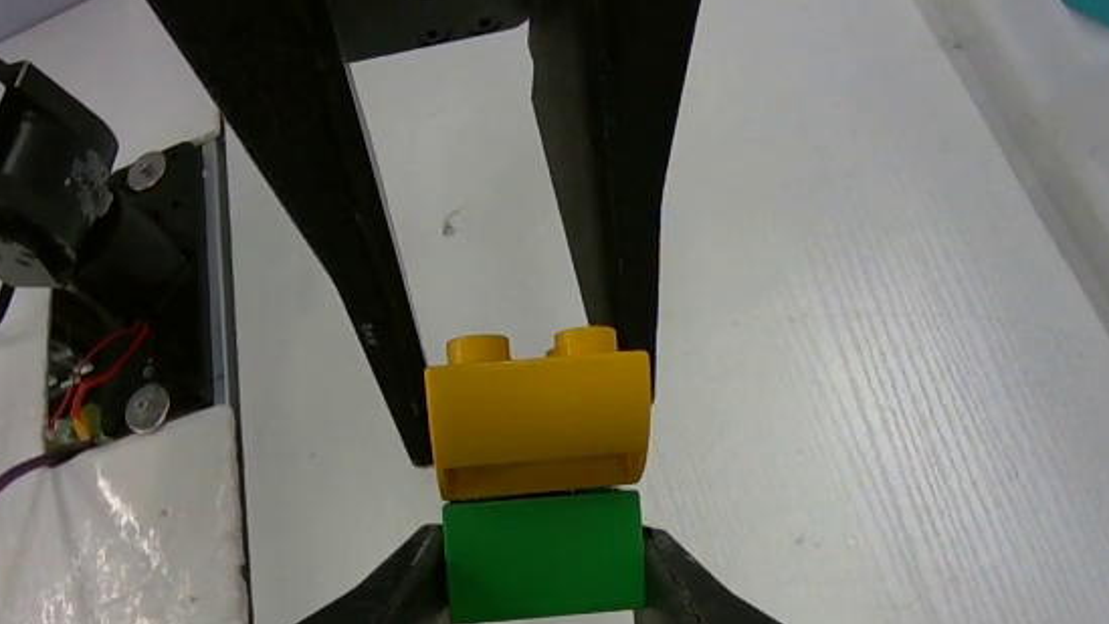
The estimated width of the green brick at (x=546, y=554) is 19 mm.
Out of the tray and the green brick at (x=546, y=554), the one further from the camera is the tray.
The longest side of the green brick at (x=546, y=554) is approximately 31 mm.
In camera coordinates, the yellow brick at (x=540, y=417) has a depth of 114 mm.
